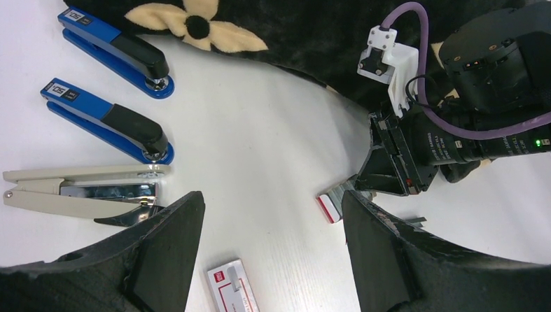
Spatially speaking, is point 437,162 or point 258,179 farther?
point 258,179

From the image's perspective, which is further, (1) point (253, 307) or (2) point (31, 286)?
(1) point (253, 307)

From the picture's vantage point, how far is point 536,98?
21.3 cm

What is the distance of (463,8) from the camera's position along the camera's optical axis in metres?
0.325

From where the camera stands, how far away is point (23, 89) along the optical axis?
1.140 ft

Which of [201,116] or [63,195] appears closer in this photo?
[63,195]

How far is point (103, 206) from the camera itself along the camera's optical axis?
1.002 ft

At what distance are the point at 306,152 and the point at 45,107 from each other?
0.318 metres

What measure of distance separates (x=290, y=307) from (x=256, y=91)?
27.9 centimetres

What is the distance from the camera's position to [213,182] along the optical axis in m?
0.367

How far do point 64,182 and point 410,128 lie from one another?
354 millimetres

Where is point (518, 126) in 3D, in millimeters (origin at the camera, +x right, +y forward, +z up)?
(184, 226, 22)

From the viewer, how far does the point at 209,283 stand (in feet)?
1.057

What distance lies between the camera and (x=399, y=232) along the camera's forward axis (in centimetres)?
9.0

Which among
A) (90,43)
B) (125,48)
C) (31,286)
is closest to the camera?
(31,286)

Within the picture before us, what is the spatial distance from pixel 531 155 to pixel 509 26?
439 millimetres

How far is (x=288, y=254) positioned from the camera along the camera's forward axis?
14.18 inches

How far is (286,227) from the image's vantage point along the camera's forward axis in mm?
370

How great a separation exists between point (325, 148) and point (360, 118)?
0.080m

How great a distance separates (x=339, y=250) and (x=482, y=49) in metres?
0.266

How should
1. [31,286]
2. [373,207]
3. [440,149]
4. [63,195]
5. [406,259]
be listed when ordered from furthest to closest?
[63,195] > [440,149] > [373,207] > [406,259] > [31,286]

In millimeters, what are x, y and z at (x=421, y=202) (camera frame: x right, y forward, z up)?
(208, 430, -67)

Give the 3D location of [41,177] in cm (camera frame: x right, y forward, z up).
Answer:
(-23.5, 30.1, -2.2)
